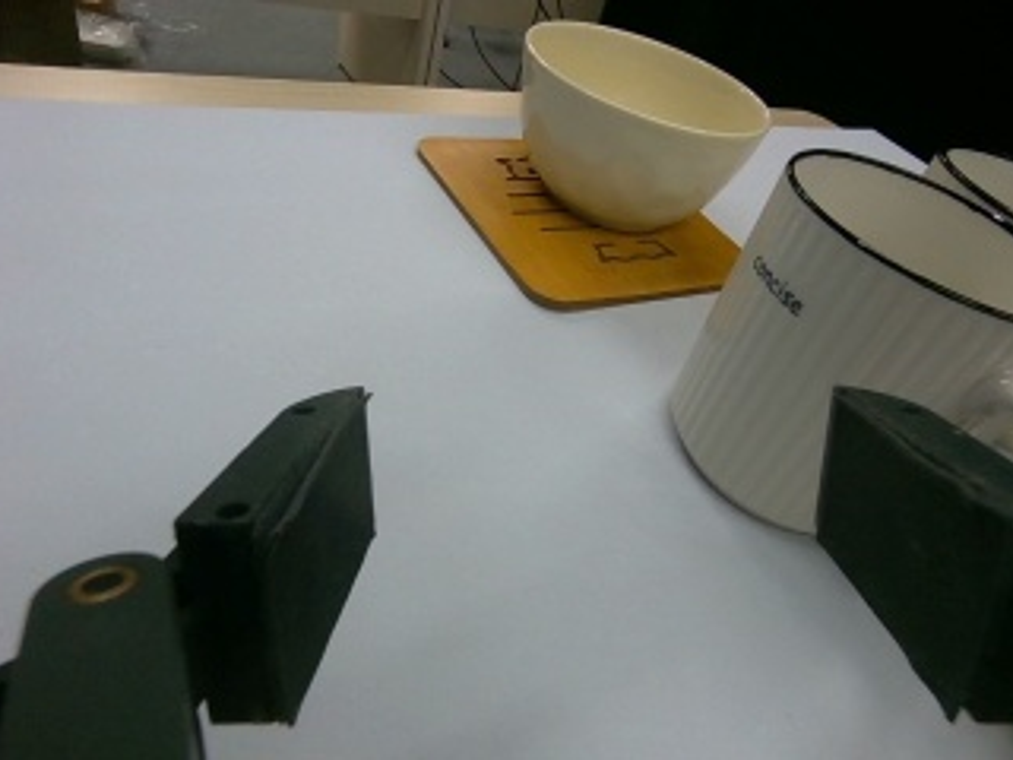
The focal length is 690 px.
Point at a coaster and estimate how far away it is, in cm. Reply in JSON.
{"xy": [580, 264], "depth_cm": 30.1}
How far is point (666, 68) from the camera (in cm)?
36.3
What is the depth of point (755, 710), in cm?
17.4
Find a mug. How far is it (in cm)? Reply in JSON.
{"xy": [894, 296], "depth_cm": 16.4}
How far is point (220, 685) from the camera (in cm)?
6.6
